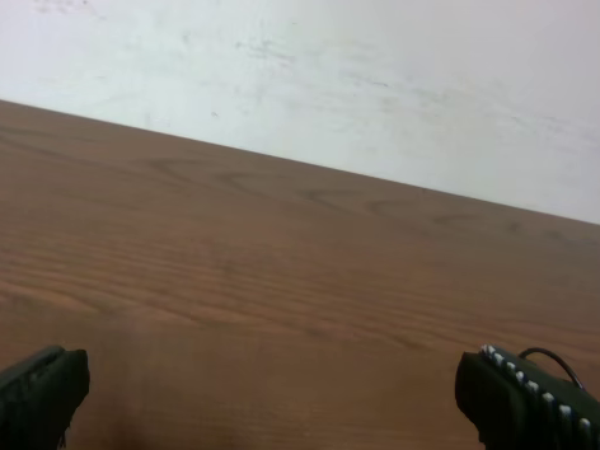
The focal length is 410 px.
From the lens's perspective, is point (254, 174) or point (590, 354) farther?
point (254, 174)

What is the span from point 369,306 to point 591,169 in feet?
1.79

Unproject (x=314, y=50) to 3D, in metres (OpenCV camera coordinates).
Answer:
(0.018, -0.227, 0.538)

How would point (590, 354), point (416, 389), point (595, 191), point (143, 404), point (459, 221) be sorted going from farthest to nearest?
point (595, 191) > point (459, 221) > point (590, 354) > point (416, 389) > point (143, 404)

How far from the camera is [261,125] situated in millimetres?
576

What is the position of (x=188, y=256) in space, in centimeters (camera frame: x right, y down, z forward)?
(-10.2, 2.8, 37.1)

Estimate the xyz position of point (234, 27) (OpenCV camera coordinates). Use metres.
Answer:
(-0.082, -0.246, 0.508)

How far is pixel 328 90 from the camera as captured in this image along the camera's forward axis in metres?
0.57

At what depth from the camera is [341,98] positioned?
57.5 cm

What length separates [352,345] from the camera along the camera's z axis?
342 millimetres

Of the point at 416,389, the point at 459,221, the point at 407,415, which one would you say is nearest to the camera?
the point at 407,415

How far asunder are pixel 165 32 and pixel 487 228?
51.9 cm

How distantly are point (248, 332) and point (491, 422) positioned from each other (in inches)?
9.65

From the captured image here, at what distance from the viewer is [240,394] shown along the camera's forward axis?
273 mm

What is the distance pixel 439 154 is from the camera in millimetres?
643

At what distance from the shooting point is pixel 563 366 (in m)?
0.40

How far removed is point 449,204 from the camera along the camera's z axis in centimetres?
65.3

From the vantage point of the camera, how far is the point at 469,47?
56.9 centimetres

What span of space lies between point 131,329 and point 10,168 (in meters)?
0.24

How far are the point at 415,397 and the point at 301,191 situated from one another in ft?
0.98

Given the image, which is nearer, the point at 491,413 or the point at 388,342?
the point at 491,413

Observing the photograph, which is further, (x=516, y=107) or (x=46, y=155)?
(x=516, y=107)

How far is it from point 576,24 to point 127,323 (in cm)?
66.9
